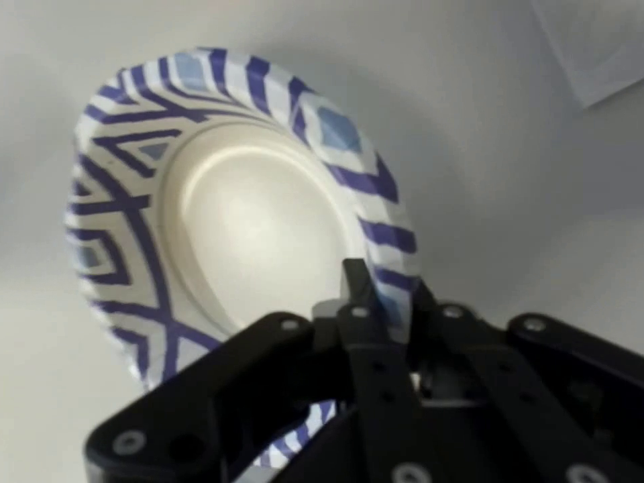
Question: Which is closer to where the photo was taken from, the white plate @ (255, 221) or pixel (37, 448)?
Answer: the white plate @ (255, 221)

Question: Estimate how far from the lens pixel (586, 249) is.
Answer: about 182 mm

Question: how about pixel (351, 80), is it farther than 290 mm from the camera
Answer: no

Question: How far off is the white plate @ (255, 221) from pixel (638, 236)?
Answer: about 137 mm

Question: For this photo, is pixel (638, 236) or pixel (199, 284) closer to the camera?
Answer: pixel (638, 236)

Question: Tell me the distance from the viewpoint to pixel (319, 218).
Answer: about 192 mm

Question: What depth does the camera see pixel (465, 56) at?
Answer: about 169 mm

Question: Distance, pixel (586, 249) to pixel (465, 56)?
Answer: about 80 mm

